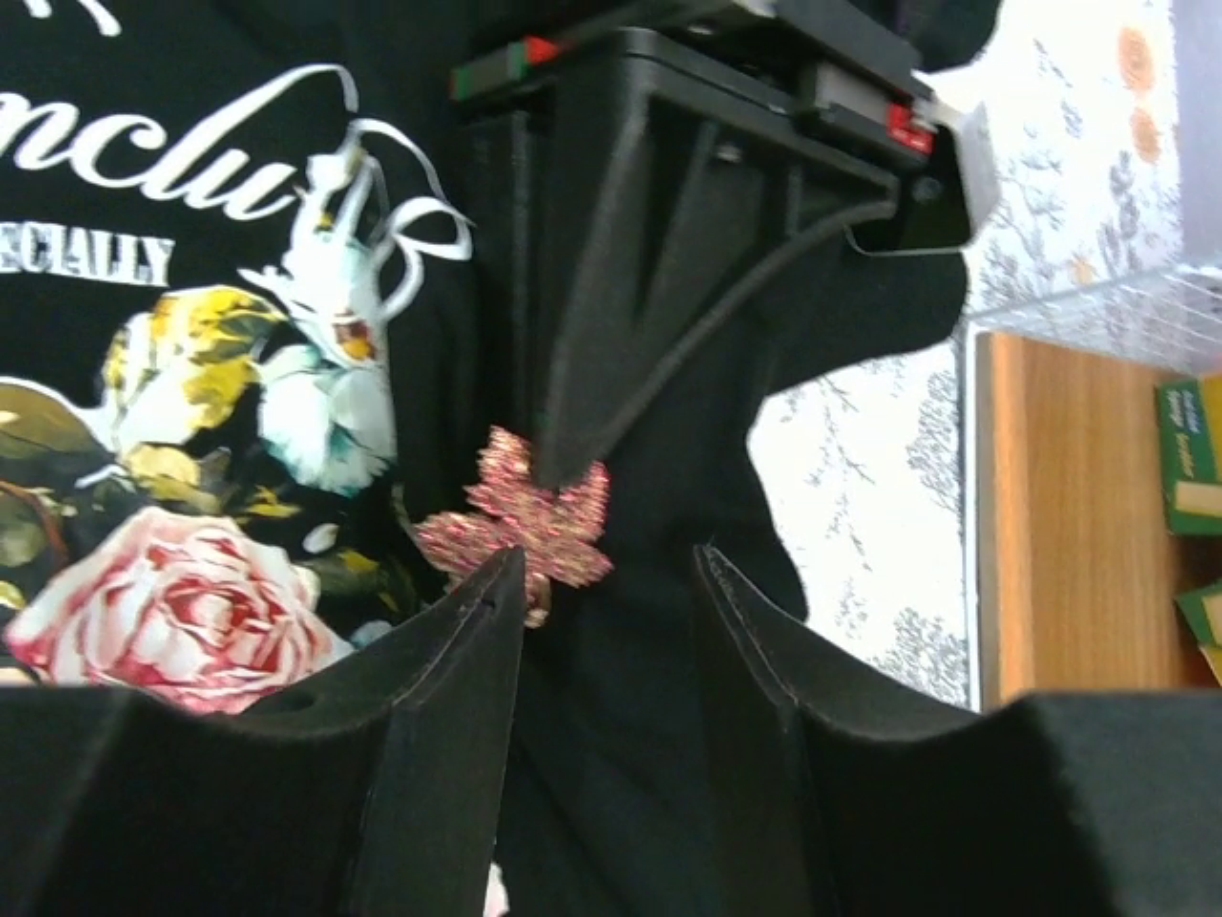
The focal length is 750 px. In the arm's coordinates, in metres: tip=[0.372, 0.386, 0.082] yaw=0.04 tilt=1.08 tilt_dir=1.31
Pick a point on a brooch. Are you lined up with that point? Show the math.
Brooch: pixel (520, 516)
Going straight down, the gripper lands at: (568, 564)
Gap right in the picture ≈ -0.012 m
Gap up in the picture ≈ 0.009 m
Picture right, in the arm's axes = (cos(yaw), sin(yaw)) = (cos(0.04), sin(0.04)) = (0.999, 0.040)
Picture up, in the arm's axes = (-sin(yaw), cos(yaw)) = (-0.040, 0.999)
Move = gap right × picture right + gap up × picture up = -0.012 × (0.999, 0.040) + 0.009 × (-0.040, 0.999) = (-0.012, 0.009) m
Goal = tip + move = (0.372, 0.386) + (-0.012, 0.009) = (0.360, 0.395) m
Length of the move = √((-0.012)² + 0.009²) = 0.015 m
Lined up (within 0.02 m)? 0.015 < 0.02, so yes
